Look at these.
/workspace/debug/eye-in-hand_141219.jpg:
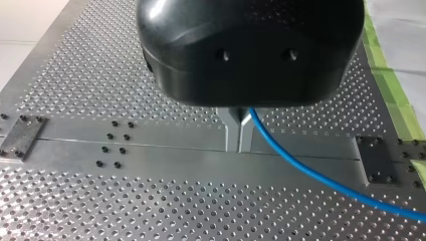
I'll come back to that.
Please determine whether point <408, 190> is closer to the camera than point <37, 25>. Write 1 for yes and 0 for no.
1
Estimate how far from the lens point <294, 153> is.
~21.4 inches
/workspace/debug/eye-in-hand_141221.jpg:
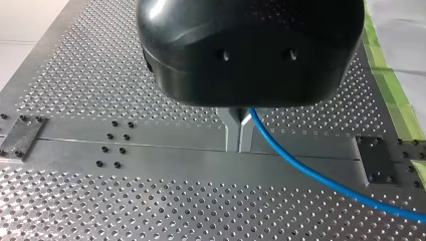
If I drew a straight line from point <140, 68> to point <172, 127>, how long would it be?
~7.6 inches
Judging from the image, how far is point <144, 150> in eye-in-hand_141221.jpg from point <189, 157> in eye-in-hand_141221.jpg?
~3.2 inches
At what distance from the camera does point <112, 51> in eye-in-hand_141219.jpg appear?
~28.6 inches
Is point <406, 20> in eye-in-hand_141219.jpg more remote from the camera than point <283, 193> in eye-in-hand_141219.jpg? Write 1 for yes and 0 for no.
1
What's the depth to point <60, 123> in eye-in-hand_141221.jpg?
~22.7 inches
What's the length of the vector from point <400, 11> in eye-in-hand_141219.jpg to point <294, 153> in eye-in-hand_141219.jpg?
~25.2 inches
